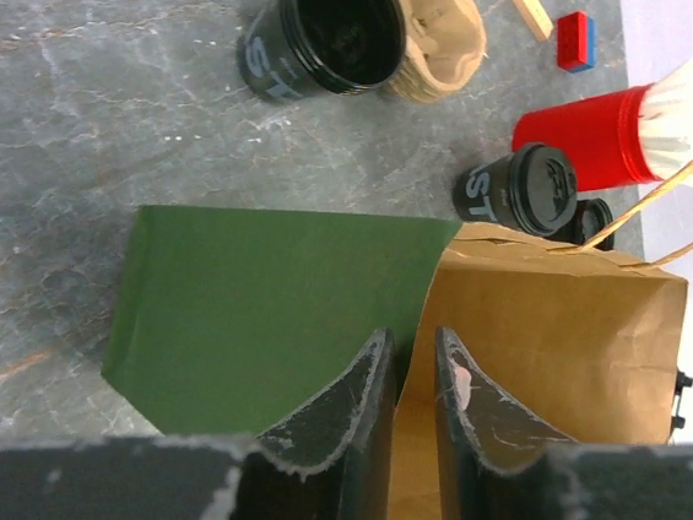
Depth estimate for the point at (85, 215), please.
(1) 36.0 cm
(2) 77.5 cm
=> (1)
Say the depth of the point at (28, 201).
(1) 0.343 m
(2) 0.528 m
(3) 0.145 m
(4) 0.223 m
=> (1)
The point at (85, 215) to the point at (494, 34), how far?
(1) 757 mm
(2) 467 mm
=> (2)
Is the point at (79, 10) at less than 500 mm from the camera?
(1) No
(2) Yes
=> (2)
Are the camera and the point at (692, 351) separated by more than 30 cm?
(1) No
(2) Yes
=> (2)
